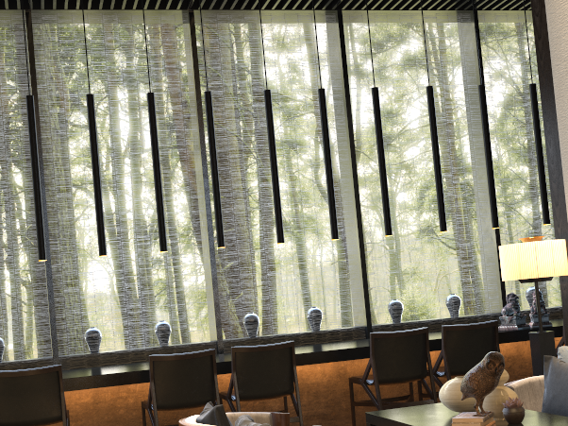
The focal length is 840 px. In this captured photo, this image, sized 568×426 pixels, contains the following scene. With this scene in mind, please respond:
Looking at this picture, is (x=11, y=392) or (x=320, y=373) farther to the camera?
(x=320, y=373)

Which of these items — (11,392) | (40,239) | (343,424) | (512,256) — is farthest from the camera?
(343,424)

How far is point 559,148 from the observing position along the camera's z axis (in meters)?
5.14

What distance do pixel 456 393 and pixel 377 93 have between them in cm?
389

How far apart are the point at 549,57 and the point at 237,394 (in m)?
2.97

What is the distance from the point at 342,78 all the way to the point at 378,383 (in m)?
3.49

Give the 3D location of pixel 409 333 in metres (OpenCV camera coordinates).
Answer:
(0.91, 0.88, 6.07)

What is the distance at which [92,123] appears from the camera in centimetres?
648

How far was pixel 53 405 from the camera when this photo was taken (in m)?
5.42

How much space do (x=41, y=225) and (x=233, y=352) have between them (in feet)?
5.92

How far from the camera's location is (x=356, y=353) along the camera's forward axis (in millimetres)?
6462

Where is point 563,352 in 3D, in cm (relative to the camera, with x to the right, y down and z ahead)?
(147, 74, 441)

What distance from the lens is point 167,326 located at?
25.3 ft

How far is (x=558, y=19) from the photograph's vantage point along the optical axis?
5.09 m

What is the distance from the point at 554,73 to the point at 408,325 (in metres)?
3.76

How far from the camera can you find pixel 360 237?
825 centimetres

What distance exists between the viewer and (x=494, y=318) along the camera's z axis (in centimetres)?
861

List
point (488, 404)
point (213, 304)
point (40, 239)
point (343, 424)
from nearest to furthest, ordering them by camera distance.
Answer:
1. point (488, 404)
2. point (40, 239)
3. point (343, 424)
4. point (213, 304)

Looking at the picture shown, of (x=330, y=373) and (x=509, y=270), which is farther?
(x=330, y=373)

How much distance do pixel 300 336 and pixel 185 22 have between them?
3.25 m

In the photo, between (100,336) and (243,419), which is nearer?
(243,419)

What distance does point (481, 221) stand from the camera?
343 inches

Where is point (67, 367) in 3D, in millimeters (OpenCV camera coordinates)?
(-1949, 1391, 7379)
